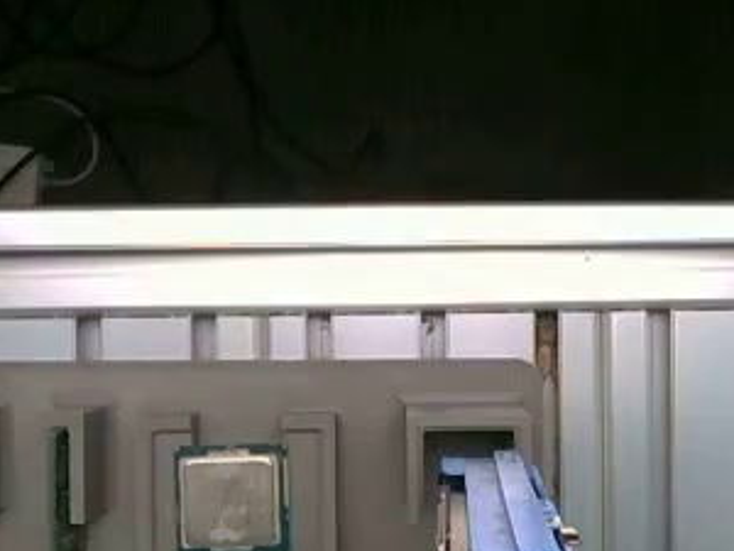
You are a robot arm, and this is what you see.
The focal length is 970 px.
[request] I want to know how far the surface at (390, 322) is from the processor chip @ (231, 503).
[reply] approx 8.0 cm
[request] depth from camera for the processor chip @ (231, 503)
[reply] 32.1 cm or so.
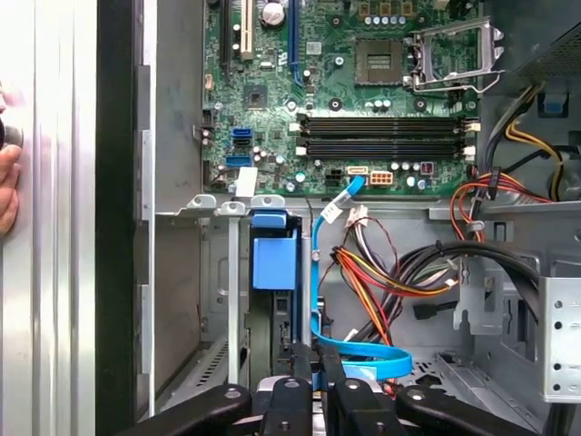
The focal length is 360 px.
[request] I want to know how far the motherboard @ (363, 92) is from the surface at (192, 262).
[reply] approx 21.5 cm
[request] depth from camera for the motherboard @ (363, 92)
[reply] 32.1 cm or so.
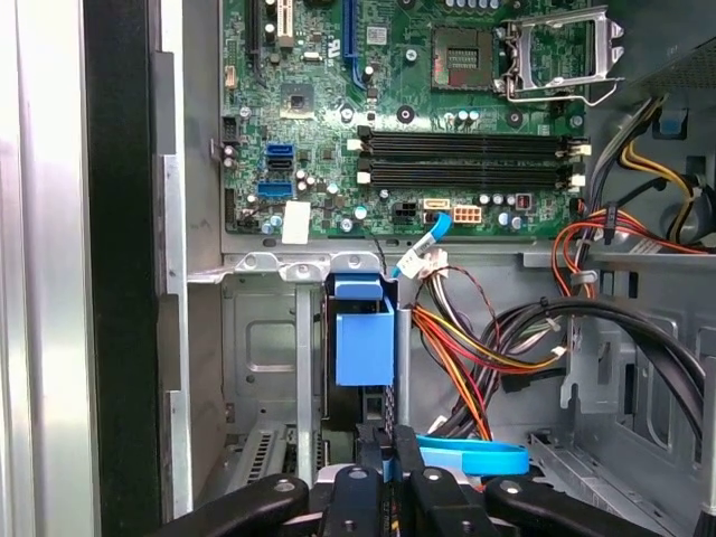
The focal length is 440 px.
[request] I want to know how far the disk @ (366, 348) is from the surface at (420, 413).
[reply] approx 18.3 cm
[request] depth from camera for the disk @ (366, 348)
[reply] 15.9 cm or so.
